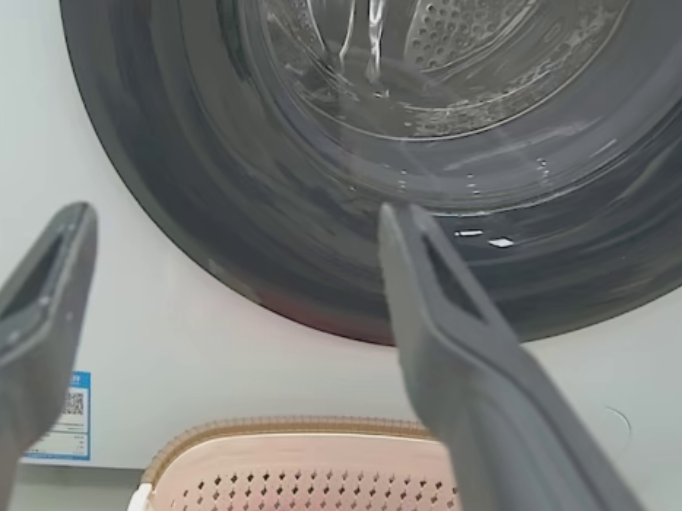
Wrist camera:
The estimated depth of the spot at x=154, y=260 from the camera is 49.4 cm.
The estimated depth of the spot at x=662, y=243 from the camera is 51.7 cm.
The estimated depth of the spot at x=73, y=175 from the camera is 45.4 cm.
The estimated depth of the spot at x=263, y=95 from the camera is 43.8 cm.
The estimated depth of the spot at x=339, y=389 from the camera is 57.8 cm.
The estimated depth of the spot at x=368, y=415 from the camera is 59.4 cm.
